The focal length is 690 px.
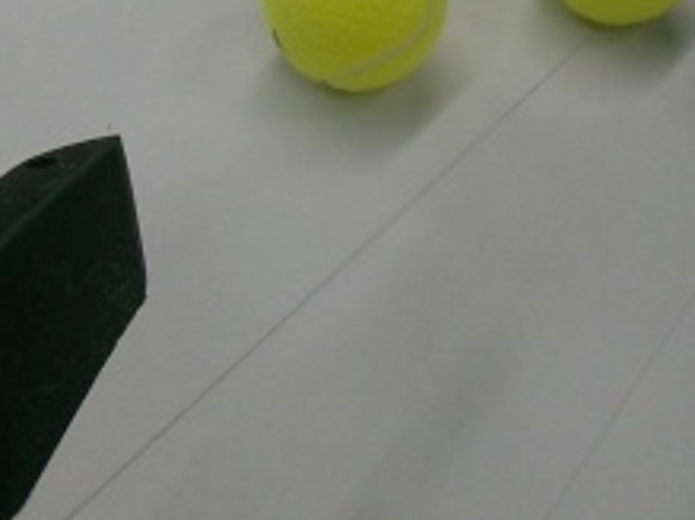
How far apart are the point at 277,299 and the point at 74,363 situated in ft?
0.431

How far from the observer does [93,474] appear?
0.186 meters

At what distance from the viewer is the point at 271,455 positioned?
18.9cm

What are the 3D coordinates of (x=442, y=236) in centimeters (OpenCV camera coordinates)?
(3.2, -0.8, 22.7)

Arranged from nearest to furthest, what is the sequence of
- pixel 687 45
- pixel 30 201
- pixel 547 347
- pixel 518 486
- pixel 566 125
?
pixel 30 201, pixel 518 486, pixel 547 347, pixel 566 125, pixel 687 45

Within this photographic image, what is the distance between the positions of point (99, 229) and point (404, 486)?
0.124 metres

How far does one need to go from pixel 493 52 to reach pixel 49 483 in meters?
0.217

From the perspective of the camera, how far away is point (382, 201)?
235 mm

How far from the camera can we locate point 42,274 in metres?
0.077

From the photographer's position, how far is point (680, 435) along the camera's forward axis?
7.47 inches

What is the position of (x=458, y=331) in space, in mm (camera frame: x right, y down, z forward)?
(34, 22, 208)

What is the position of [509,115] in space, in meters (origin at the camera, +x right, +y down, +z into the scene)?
(0.063, -0.056, 0.258)

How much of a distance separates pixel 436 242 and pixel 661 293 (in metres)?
0.075

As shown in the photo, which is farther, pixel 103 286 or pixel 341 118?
pixel 341 118

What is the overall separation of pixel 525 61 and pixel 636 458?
0.162 meters

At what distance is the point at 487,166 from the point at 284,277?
8.4 centimetres

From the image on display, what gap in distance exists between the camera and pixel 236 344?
206 mm

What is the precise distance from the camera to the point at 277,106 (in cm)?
25.9

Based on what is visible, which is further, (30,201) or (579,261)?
(579,261)

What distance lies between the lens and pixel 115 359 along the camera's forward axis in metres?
0.204

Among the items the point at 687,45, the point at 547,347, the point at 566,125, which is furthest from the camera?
the point at 687,45

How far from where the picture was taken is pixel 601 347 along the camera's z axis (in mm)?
205

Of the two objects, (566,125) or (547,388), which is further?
(566,125)
